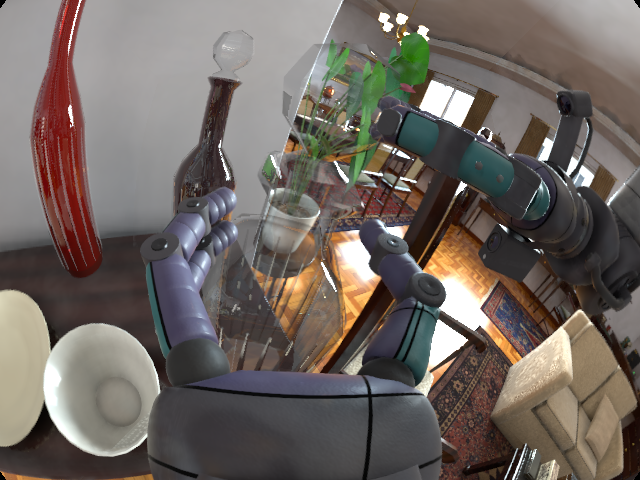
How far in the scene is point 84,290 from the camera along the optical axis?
0.648ft

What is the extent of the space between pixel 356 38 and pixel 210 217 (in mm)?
5493

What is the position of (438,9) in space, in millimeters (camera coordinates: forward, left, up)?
(2218, -1938, 3769)

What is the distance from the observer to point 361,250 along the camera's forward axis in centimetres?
218.9

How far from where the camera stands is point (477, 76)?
3.27 m

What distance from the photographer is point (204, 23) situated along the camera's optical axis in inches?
7.22

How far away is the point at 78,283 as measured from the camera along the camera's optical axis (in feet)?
0.65

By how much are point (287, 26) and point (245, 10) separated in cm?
6.7

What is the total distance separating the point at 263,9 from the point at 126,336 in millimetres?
408

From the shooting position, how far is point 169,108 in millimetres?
239

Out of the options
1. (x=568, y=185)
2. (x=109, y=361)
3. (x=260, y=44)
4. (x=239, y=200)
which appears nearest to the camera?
(x=568, y=185)

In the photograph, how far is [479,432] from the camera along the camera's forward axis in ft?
3.15

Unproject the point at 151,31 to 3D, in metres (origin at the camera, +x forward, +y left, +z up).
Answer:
(0.153, 0.202, 0.250)

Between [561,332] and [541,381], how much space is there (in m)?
0.55

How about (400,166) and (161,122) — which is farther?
(400,166)

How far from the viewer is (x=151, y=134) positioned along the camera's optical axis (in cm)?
24.6

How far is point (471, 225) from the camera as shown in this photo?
394.6 centimetres

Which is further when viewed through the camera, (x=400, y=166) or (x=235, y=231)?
(x=400, y=166)

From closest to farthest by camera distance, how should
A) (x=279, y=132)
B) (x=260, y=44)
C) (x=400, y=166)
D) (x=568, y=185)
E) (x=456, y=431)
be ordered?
(x=568, y=185), (x=260, y=44), (x=279, y=132), (x=456, y=431), (x=400, y=166)

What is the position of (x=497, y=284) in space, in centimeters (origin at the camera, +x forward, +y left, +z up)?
(281.7, -264.2, -66.2)

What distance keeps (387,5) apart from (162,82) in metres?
5.29

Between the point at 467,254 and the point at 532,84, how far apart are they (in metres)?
3.38

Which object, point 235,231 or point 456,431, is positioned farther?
point 456,431
